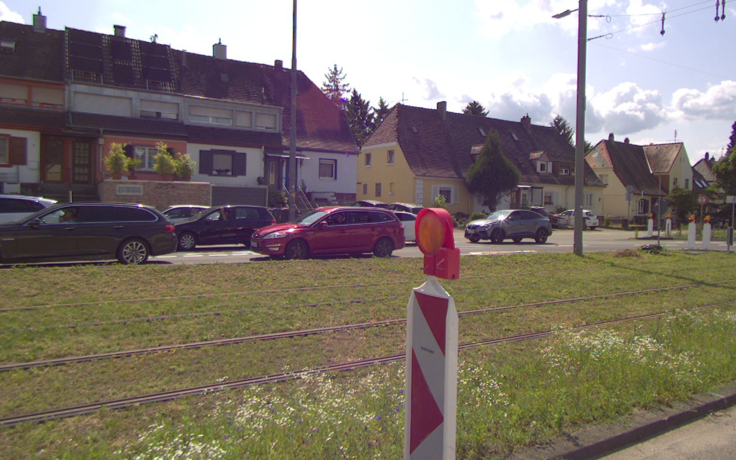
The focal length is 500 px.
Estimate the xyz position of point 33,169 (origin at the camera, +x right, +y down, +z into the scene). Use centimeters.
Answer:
(-1698, -297, 2489)

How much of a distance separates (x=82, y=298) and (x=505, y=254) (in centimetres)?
1186

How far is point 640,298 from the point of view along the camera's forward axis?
9.63 metres

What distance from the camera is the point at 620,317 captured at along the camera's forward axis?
7.86 meters

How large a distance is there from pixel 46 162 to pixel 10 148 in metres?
1.64

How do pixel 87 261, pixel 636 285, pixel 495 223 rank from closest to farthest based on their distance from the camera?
pixel 636 285
pixel 87 261
pixel 495 223

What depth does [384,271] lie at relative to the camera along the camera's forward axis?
12.0 m

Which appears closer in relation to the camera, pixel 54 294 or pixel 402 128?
pixel 54 294

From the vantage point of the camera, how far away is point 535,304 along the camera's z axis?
873 centimetres

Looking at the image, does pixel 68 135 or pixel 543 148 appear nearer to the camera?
pixel 68 135

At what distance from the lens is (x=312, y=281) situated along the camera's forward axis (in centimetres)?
1034

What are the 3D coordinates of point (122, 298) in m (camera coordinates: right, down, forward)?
(-4.00, 1.07, 8.11)

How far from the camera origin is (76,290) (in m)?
8.51

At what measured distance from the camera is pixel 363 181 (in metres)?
43.3

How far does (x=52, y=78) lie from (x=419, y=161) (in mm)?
24490

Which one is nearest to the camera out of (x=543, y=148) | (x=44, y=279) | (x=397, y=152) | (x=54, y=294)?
(x=54, y=294)

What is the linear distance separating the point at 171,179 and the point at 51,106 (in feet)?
27.7

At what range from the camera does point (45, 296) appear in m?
7.93

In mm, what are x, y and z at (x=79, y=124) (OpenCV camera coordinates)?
(-15016, -5302, 25596)

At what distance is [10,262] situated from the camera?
11.1m

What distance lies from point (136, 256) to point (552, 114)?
70.3 metres

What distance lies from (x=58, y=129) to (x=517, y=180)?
34.3 meters

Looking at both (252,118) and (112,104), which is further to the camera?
(252,118)
